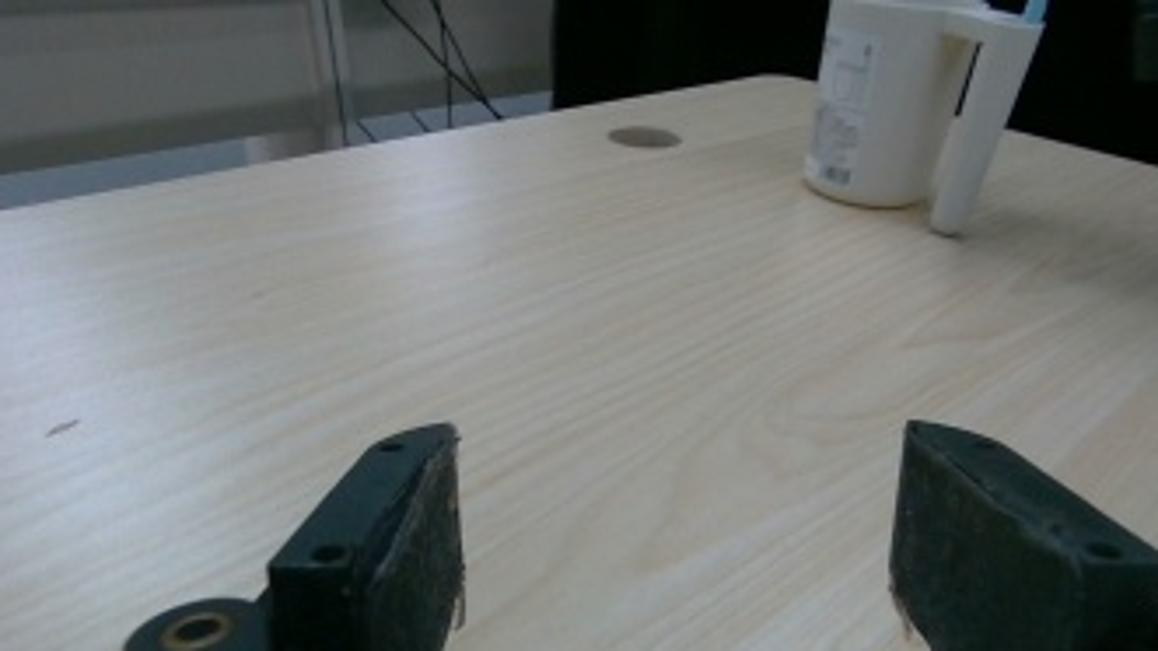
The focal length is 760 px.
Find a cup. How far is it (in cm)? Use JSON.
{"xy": [883, 96], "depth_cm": 37.1}
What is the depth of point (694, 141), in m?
0.50
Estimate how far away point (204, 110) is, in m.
1.33
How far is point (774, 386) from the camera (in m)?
0.27
